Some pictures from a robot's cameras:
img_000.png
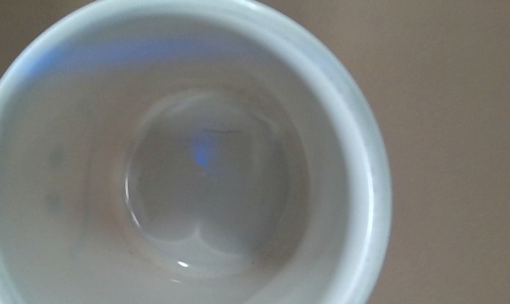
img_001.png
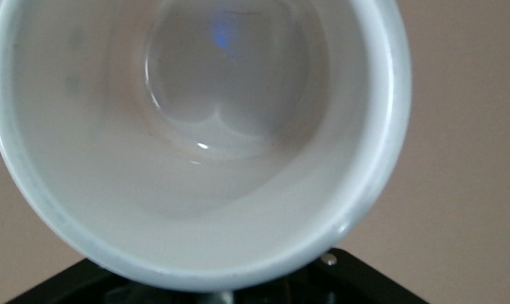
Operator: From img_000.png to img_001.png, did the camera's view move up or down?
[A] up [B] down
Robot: B
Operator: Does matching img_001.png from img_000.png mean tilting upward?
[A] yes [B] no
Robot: B
